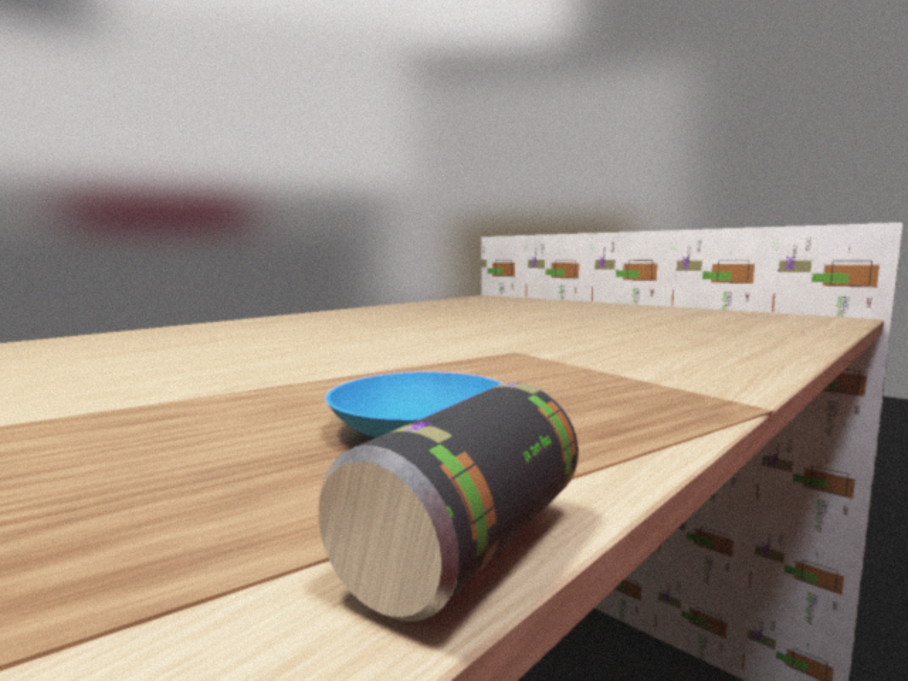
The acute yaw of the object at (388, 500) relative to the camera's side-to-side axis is 57 degrees.
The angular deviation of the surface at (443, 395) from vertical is 51 degrees.
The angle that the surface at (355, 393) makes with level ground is 53 degrees.
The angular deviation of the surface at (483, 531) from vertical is 4 degrees.
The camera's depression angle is 9 degrees.
